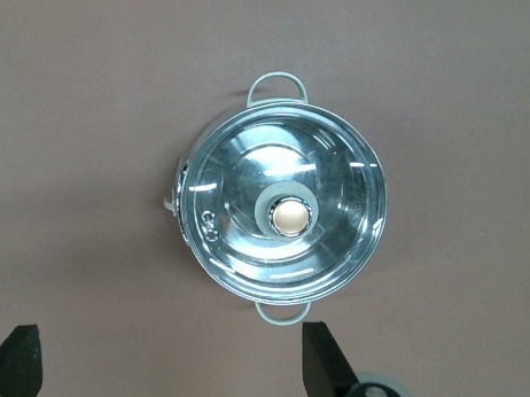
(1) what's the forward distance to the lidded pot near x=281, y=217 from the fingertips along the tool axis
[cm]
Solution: approximately 30.6 cm
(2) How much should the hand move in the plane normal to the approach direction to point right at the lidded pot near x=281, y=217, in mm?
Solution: 99 mm right, 27 mm down
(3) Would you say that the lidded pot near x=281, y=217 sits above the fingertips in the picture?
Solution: yes
